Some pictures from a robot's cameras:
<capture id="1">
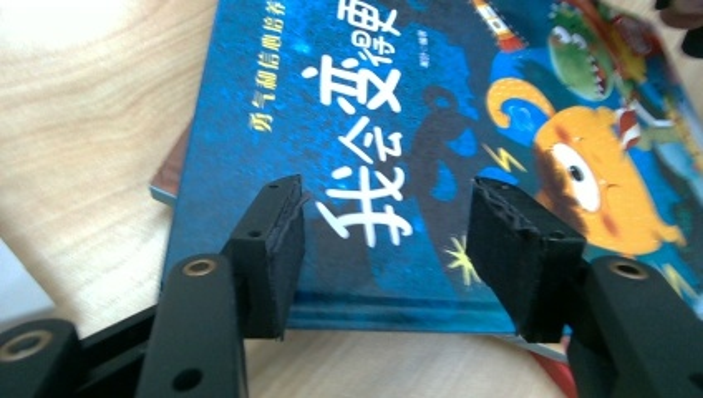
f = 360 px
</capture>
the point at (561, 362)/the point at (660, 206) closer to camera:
The point at (561, 362).
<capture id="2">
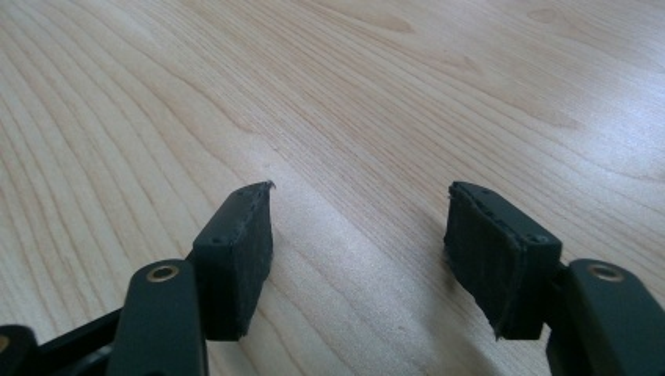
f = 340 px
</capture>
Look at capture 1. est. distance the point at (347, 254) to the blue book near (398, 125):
5.9 cm.
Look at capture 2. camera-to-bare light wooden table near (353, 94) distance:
14.3 cm.
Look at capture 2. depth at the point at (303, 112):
13.9 cm.
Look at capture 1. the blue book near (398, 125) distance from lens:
14.6 cm.
